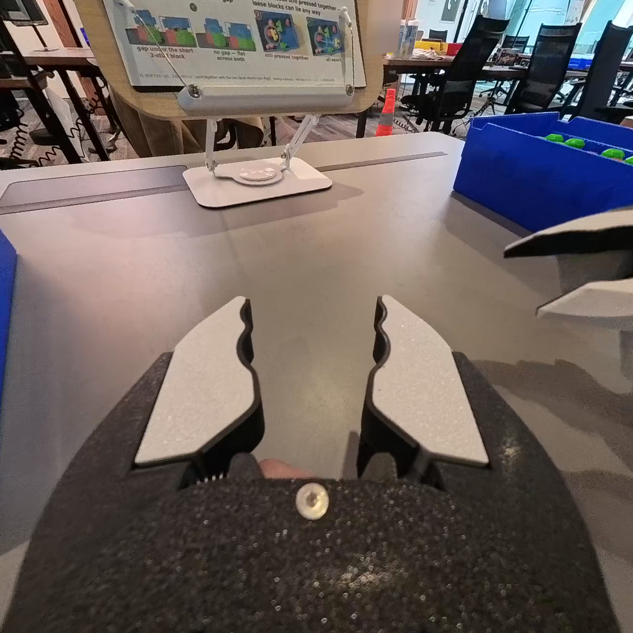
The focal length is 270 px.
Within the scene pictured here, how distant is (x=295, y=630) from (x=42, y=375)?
10.03 inches

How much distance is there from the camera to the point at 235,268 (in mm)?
292

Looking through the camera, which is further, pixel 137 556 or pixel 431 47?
pixel 431 47

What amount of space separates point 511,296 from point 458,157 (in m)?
0.491

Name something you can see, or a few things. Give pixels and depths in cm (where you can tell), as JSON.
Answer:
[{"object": "blocks", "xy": [575, 142]}, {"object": "white stand", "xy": [256, 181], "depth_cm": 43.9}]

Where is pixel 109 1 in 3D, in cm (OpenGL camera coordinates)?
(-19.0, 28.9, -24.4)

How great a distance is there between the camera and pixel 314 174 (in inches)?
18.92

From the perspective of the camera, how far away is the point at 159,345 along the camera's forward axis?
8.58 inches

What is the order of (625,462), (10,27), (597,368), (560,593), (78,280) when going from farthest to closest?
(10,27), (78,280), (597,368), (625,462), (560,593)

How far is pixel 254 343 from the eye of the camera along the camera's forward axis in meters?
0.224

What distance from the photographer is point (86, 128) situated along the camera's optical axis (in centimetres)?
183.9

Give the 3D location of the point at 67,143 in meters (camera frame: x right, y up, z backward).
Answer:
(-1.633, 1.134, -1.739)

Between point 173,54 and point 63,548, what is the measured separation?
1.295 ft

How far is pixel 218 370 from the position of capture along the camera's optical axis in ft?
0.270

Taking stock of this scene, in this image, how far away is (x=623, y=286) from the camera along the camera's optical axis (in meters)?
0.119

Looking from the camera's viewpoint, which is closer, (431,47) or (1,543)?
(1,543)

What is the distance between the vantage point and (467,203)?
436 mm

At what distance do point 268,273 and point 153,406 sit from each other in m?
0.228
